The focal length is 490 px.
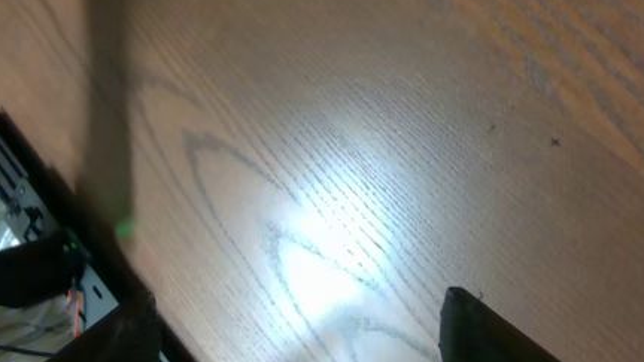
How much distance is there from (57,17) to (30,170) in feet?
0.56

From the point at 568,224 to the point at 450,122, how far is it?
97 millimetres

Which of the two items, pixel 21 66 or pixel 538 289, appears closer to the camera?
pixel 538 289

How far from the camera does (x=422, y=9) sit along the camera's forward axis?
0.33 m

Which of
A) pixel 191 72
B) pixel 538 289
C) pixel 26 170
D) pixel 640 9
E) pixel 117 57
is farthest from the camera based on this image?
pixel 26 170

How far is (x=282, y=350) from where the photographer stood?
16.88 inches

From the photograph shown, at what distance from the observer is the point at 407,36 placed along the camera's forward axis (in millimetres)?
337

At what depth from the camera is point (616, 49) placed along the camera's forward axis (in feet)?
0.94

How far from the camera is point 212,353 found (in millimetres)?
465

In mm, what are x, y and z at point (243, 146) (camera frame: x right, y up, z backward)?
(-67, 30, -412)

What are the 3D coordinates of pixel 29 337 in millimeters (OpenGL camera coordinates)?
(-282, -150, -457)

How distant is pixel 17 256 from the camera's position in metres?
0.44

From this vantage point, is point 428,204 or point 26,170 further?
point 26,170

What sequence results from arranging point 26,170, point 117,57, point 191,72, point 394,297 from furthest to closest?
1. point 26,170
2. point 117,57
3. point 191,72
4. point 394,297

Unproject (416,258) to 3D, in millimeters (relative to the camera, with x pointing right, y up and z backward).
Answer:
(69, -56, -362)

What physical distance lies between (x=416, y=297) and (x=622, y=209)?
0.15 metres

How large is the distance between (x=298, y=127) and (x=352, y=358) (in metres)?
0.19

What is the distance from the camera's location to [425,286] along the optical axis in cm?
36.3

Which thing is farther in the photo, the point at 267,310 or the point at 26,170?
the point at 26,170

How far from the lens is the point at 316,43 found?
36.7 cm

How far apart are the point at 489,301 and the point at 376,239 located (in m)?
0.09

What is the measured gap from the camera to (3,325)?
0.43 meters

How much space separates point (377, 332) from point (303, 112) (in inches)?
7.15
